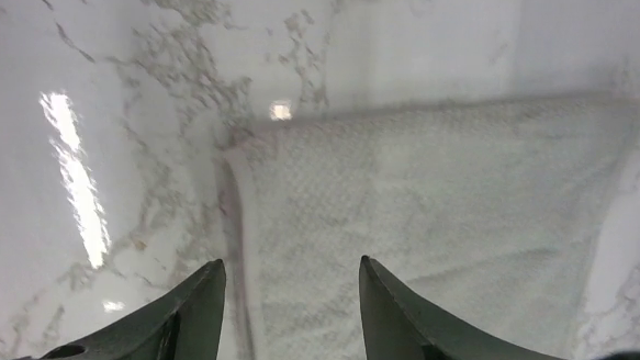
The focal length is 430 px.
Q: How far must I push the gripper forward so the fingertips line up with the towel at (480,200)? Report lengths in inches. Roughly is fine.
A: About 3 inches
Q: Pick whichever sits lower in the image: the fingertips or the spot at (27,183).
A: The fingertips
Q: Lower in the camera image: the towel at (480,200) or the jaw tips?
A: The jaw tips
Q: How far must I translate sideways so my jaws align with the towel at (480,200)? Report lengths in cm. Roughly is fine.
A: 11 centimetres right
